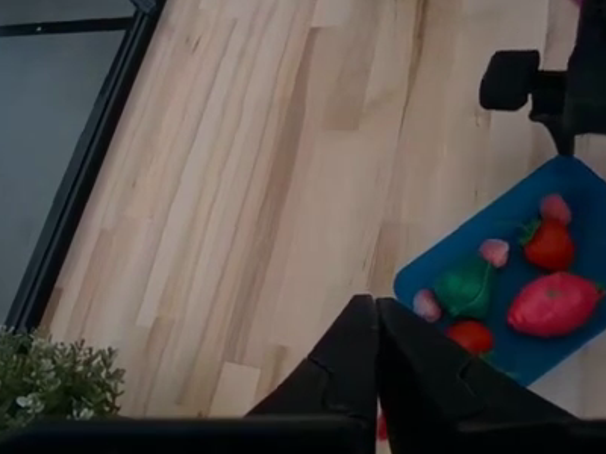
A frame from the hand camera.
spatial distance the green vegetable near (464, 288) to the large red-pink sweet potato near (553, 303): 69 mm
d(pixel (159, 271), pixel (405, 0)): 439 mm
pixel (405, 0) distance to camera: 603 mm
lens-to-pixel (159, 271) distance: 562 mm
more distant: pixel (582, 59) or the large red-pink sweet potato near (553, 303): the large red-pink sweet potato near (553, 303)
